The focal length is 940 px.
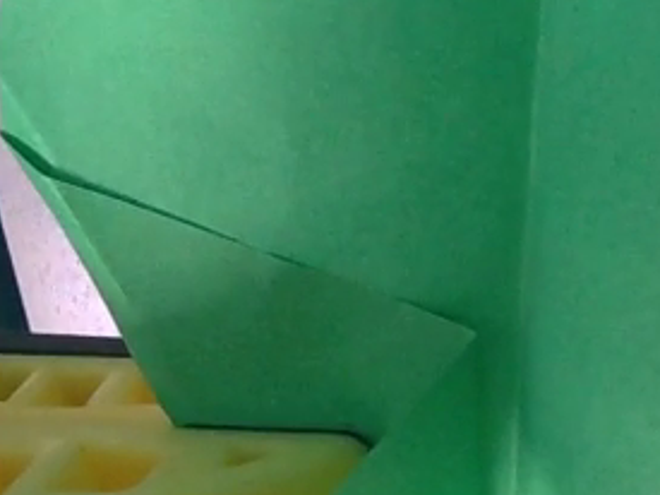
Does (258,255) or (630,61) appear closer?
(630,61)

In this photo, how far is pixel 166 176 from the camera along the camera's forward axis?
3.98 inches

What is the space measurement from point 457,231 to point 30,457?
54 millimetres

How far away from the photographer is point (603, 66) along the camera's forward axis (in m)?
0.08

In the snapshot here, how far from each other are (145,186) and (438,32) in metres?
0.03

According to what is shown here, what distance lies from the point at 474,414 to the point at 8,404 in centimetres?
5.8

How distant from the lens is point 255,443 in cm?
10.7

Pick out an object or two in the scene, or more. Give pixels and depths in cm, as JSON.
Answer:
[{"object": "paper plane", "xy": [550, 248], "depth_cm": 8.7}]

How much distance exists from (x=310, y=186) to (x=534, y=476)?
0.04m

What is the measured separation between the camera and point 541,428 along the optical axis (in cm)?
9.4

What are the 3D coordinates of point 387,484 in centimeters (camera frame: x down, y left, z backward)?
(2.5, -0.6, -9.9)

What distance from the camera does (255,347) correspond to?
0.347ft

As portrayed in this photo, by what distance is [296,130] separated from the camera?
96 mm

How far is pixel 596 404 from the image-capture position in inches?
3.36

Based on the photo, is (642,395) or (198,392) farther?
(198,392)

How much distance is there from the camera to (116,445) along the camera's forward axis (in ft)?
0.36

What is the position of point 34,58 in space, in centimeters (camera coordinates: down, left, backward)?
(-1.8, 2.8, -10.0)

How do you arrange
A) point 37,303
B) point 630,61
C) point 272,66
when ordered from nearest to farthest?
1. point 630,61
2. point 272,66
3. point 37,303
